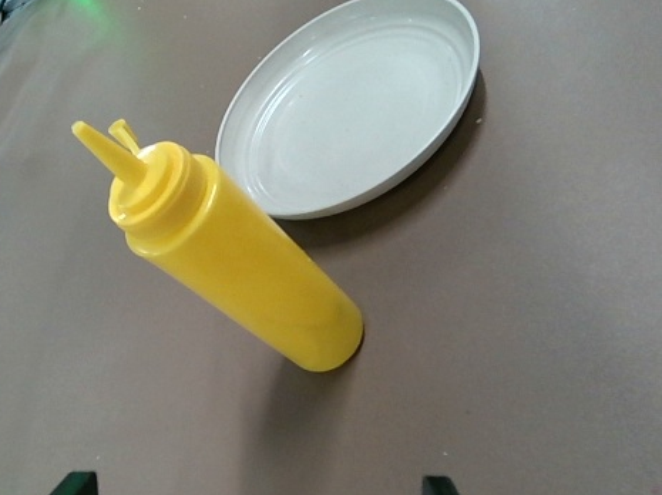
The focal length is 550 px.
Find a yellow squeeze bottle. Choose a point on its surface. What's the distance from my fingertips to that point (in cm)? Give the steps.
Where the fingertips would meet: pixel (265, 488), depth ≈ 16.4 cm
Yellow squeeze bottle: pixel (185, 216), depth ≈ 20.4 cm
Forward = object depth - fingertip depth = 20.4 - 16.4 = 4.0 cm
Right of the fingertips ≈ -3.2 cm
Down from the fingertips ≈ -8.6 cm
Straight-line distance = √(forward² + right² + down²) = √(4.0² + (-3.2)² + (-8.6)²) = 10.0 cm
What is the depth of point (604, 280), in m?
0.252
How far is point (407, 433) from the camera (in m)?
0.263
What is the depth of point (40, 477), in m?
0.378
